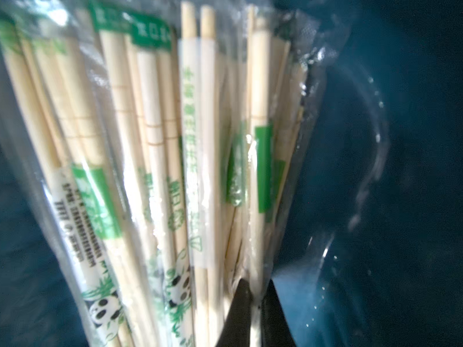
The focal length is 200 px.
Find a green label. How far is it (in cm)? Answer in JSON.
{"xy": [89, 178], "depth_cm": 6.4}
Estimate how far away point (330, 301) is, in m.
0.093
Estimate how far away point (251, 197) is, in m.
0.069
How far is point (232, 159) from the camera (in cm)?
7.0
